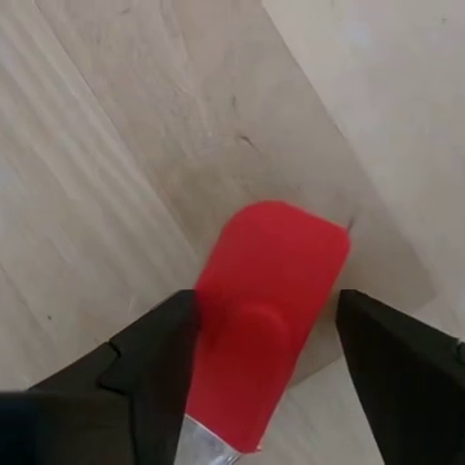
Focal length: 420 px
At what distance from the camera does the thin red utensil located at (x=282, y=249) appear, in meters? 0.088
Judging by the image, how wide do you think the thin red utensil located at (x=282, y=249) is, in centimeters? 2.5
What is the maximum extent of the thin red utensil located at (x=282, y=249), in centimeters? 5.2
